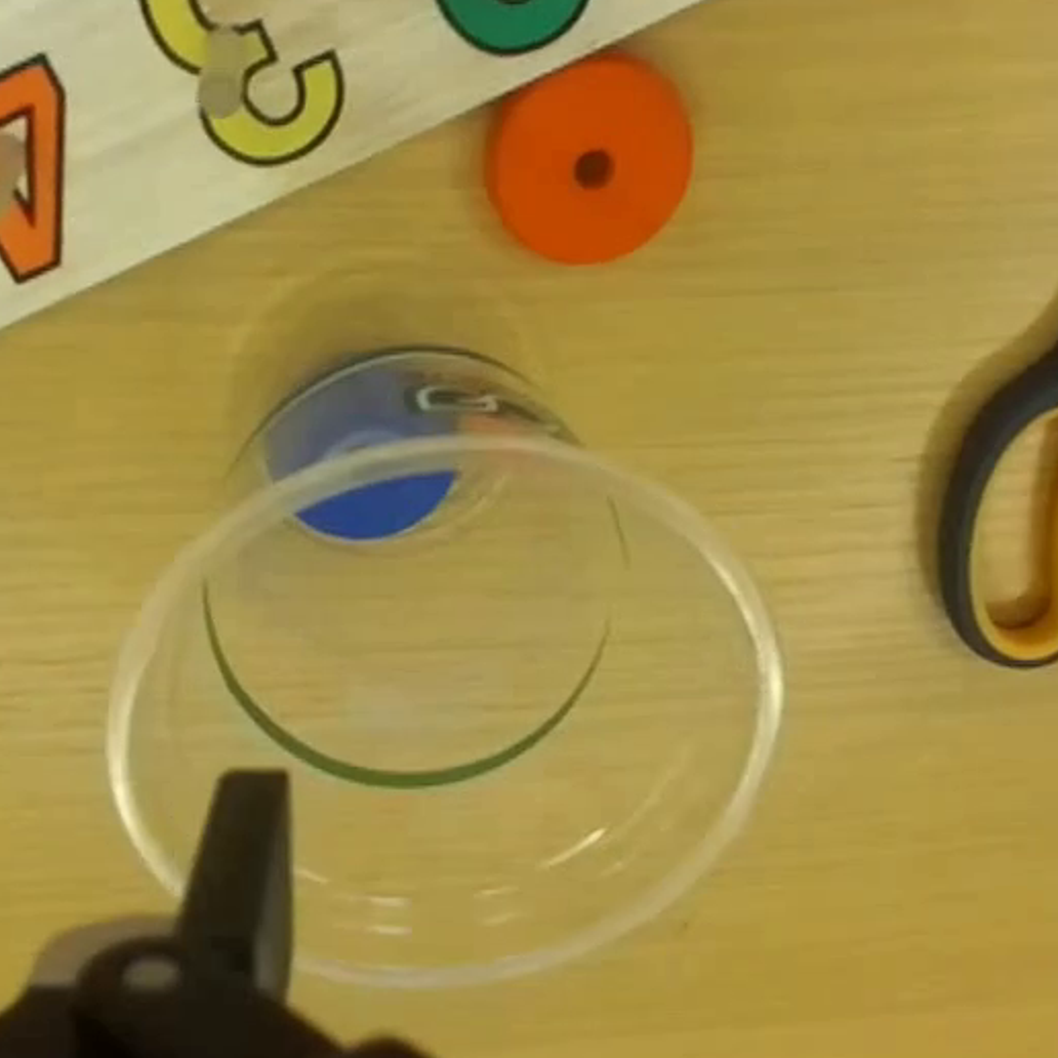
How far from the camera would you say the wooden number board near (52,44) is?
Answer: 0.246 m
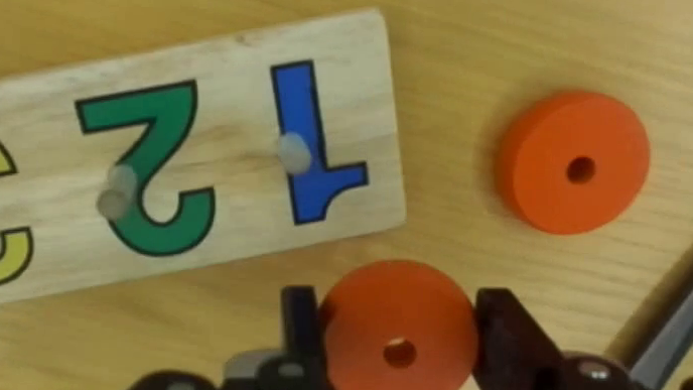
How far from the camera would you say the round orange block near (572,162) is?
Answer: 0.187 m
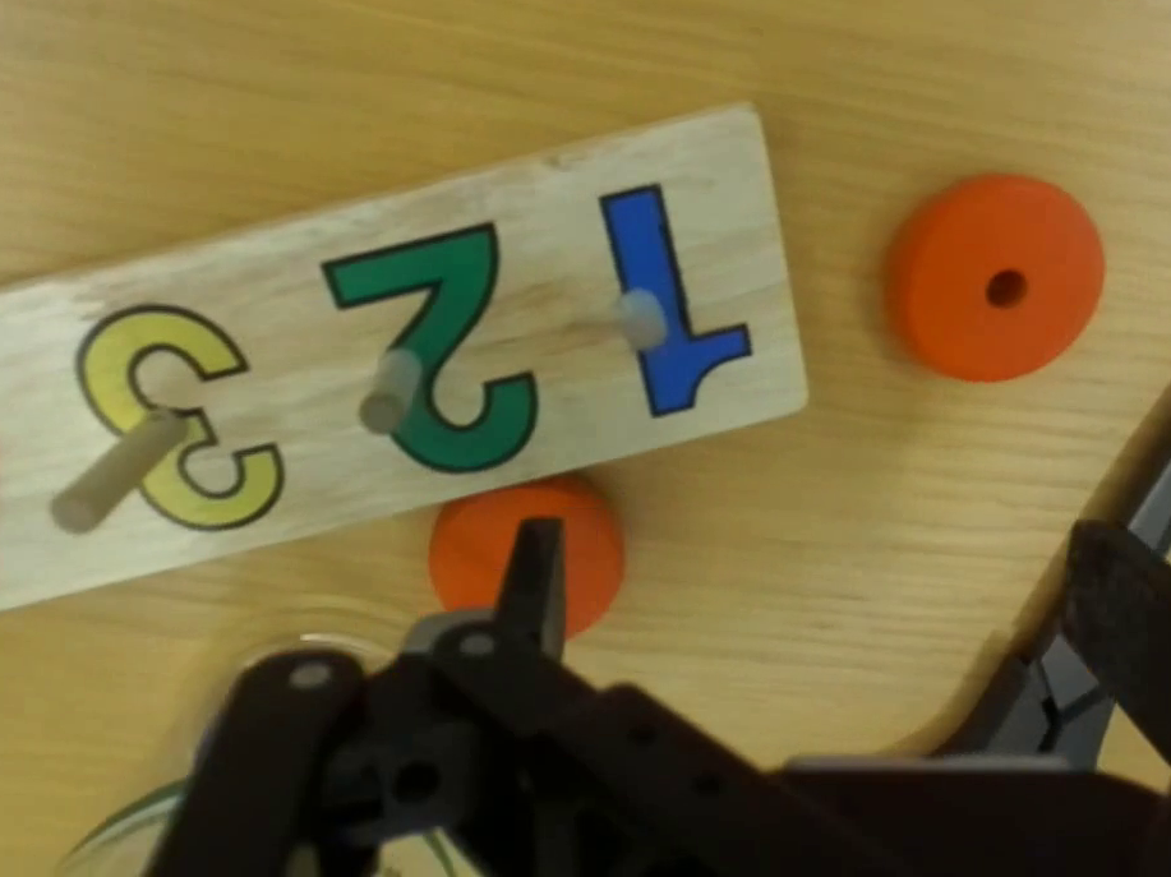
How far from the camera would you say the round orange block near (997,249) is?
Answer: 0.157 m
